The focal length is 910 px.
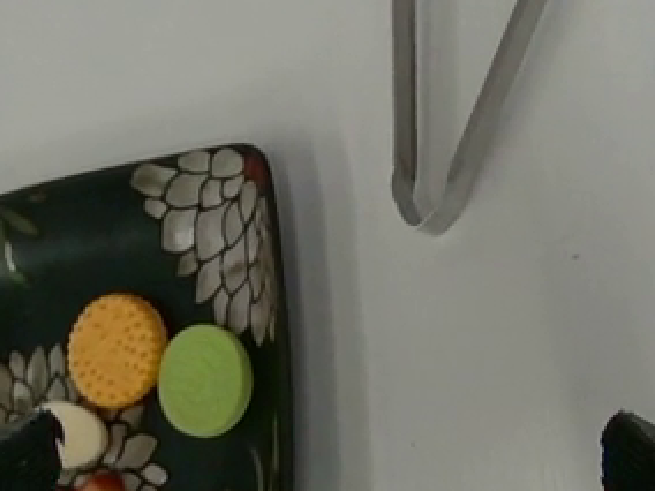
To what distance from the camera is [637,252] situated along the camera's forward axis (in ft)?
1.003

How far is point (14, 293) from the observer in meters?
0.418

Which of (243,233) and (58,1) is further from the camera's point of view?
(58,1)

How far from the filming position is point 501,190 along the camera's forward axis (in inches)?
13.06

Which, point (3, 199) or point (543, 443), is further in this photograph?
point (3, 199)

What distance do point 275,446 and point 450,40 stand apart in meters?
0.168

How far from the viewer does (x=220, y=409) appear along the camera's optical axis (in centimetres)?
34.9

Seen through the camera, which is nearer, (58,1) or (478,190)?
(478,190)

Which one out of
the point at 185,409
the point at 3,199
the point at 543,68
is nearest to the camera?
the point at 543,68

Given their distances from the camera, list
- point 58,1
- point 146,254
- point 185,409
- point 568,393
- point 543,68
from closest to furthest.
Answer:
point 568,393, point 543,68, point 185,409, point 146,254, point 58,1

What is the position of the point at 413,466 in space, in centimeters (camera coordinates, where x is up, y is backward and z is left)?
(-8.2, -32.9, -3.2)

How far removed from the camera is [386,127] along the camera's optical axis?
1.174ft

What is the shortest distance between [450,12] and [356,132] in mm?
58

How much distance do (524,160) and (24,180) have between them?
0.246 meters

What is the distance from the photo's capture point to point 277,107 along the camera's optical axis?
38.3cm

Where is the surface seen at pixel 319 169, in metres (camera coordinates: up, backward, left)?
(0.030, -0.368, 0.003)

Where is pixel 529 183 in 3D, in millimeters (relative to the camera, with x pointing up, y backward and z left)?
(22, -327, -73)

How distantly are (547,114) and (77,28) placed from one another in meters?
0.238

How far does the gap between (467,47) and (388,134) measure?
44 mm

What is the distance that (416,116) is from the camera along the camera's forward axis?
0.352 m

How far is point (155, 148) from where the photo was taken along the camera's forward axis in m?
0.409

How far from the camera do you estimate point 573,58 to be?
328mm

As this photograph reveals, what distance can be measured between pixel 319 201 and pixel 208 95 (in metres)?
0.076
